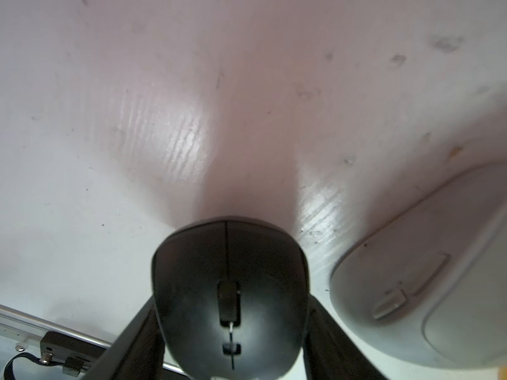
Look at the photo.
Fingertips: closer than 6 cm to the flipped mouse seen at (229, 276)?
yes
